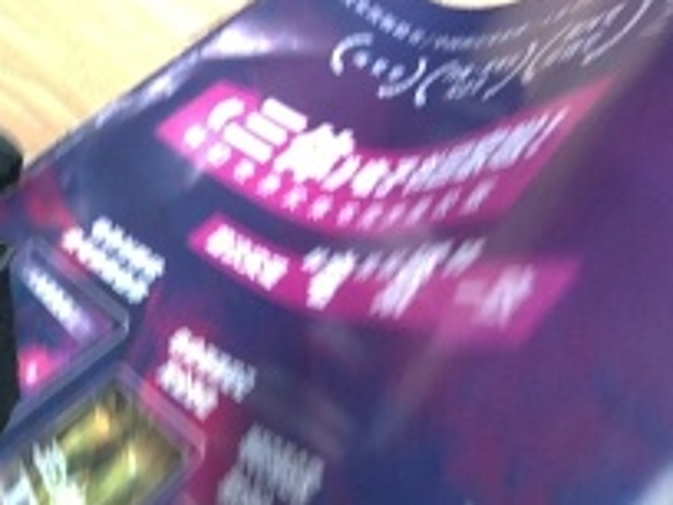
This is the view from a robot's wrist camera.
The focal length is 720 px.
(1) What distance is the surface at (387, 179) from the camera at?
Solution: 176 mm
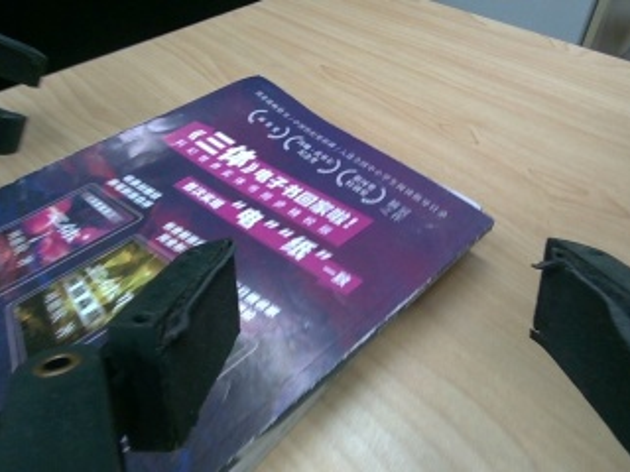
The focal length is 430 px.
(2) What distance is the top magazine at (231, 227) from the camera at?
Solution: 201 mm
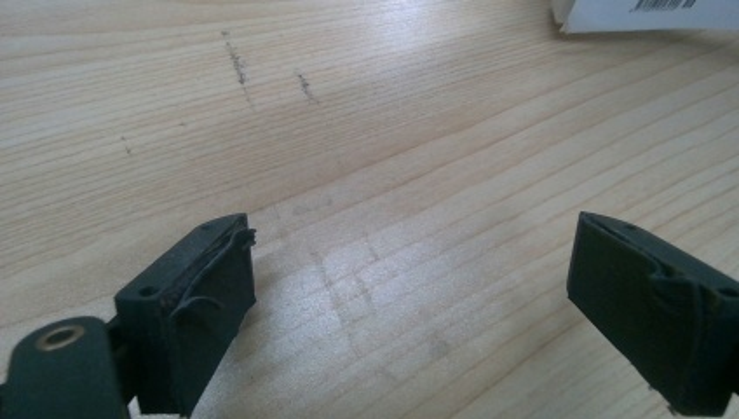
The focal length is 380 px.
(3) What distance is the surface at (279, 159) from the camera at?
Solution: 128 mm
